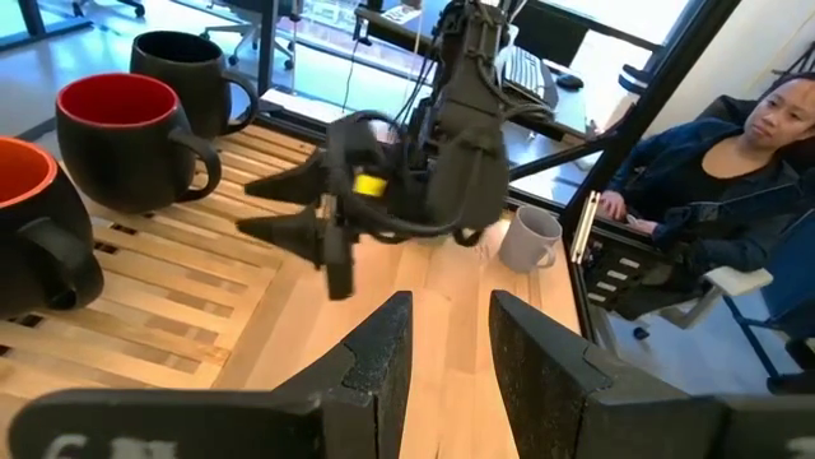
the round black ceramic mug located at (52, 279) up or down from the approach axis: down
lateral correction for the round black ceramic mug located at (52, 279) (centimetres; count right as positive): -25.2
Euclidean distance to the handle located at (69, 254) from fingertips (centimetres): 27.4
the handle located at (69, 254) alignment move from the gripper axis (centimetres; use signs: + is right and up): (-22.9, -4.6)
